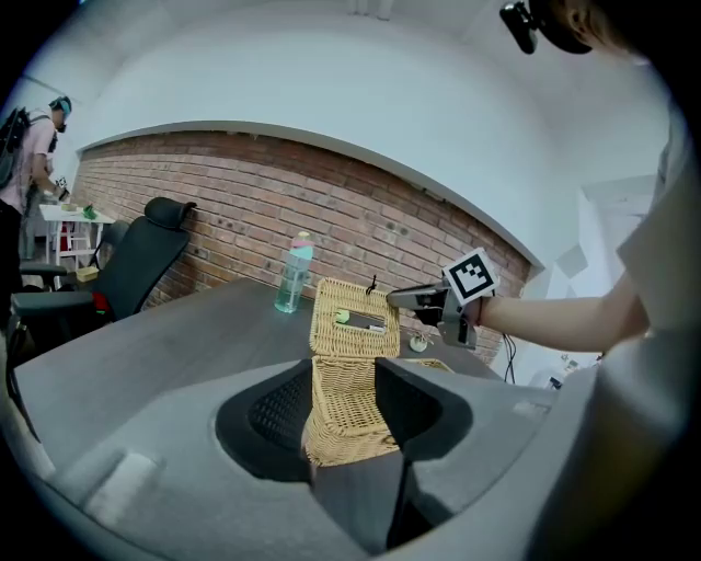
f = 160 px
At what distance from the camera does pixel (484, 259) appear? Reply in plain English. Its depth is about 20.4 centimetres.
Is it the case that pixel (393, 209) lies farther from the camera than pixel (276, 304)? yes
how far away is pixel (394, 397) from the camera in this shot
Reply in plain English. Close to 8.5 centimetres.
